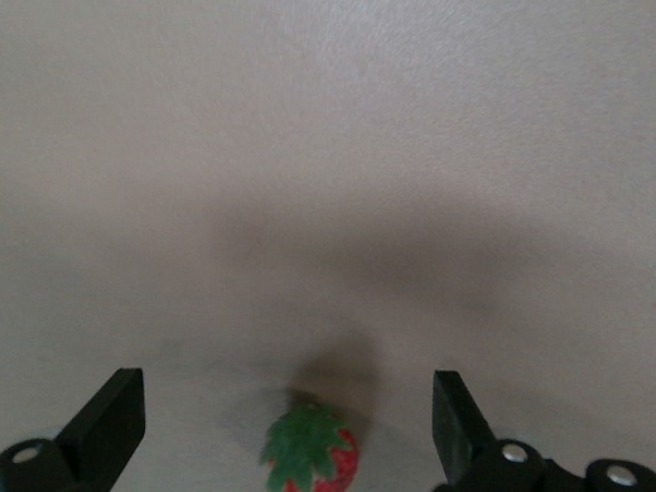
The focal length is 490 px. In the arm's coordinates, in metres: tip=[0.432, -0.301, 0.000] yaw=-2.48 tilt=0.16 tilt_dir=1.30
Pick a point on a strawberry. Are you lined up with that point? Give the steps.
Strawberry: pixel (312, 449)
Where the gripper would land: (293, 369)
Offset right in the picture ≈ 0.010 m
Offset up in the picture ≈ -0.014 m
Picture right, in the arm's axes = (cos(yaw), sin(yaw)) = (cos(-2.48), sin(-2.48)) = (-0.789, -0.614)
Picture up, in the arm's axes = (-sin(yaw), cos(yaw)) = (0.614, -0.789)
Move = offset right × picture right + offset up × picture up = 0.010 × (-0.789, -0.614) + (-0.014) × (0.614, -0.789) = (-0.016, 0.005) m
Target = tip + move = (0.432, -0.301) + (-0.016, 0.005) = (0.416, -0.296) m
Length of the move = √((-0.016)² + 0.005²) = 0.017 m
Lined up (within 0.02 m)? 0.017 < 0.02, so yes
